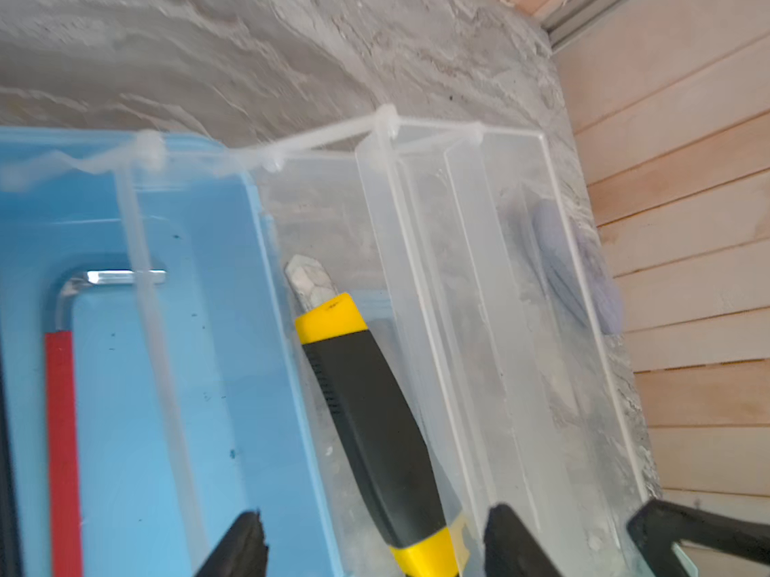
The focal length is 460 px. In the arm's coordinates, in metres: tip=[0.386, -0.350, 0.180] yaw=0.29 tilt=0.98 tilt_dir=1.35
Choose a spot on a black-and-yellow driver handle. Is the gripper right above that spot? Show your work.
Black-and-yellow driver handle: pixel (375, 423)
Where the gripper would land: (164, 492)
Offset right in the image ≈ 0.059 m
Offset up in the image ≈ 0.026 m
Image right, in the arm's axes = (cos(yaw), sin(yaw)) = (cos(0.29), sin(0.29)) = (0.958, 0.286)
Image up, in the arm's axes = (-sin(yaw), cos(yaw)) = (-0.286, 0.958)
Move = offset right × image right + offset up × image up = 0.059 × (0.958, 0.286) + 0.026 × (-0.286, 0.958) = (0.049, 0.042) m
Goal = tip + move = (0.386, -0.350) + (0.049, 0.042) = (0.435, -0.308) m
Distance to move = √(0.049² + 0.042²) = 0.065 m
Lined up (within 0.02 m)? 0.065 ≥ 0.02, so no
